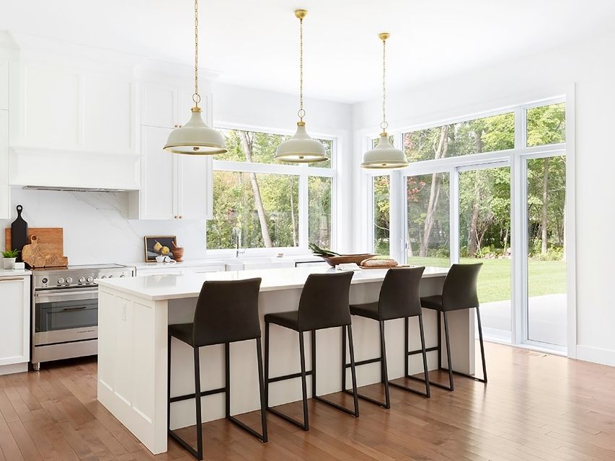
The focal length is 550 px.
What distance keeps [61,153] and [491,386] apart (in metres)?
4.23

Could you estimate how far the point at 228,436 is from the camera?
3287 mm

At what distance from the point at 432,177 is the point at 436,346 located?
2.65 meters

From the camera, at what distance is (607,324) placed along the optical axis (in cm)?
499

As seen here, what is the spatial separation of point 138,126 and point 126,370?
2.88 m

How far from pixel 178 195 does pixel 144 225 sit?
55 centimetres

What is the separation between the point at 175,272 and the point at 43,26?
2.57 m

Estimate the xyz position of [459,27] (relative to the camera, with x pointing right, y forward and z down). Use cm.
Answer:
(132, 480, -176)

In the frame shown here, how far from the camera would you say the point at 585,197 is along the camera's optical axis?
516 centimetres

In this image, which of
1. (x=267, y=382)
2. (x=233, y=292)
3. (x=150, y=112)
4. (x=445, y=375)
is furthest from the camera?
(x=150, y=112)

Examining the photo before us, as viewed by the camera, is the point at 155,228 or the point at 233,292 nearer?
the point at 233,292

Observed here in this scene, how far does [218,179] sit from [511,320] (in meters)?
3.71

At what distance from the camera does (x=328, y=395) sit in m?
4.08

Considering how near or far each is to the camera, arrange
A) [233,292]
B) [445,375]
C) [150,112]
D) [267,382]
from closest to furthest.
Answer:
[233,292] → [267,382] → [445,375] → [150,112]

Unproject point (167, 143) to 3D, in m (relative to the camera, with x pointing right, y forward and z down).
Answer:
(-0.91, 3.58, -0.57)

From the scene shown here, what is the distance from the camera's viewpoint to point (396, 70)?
6134mm

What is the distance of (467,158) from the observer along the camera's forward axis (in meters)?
6.31

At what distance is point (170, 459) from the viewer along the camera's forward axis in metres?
2.97

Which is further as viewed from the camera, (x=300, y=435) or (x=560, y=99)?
(x=560, y=99)

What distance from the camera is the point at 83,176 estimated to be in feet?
17.0

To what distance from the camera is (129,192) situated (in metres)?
5.82

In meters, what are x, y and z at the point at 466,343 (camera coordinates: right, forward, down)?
(1.34, 4.67, 0.96)
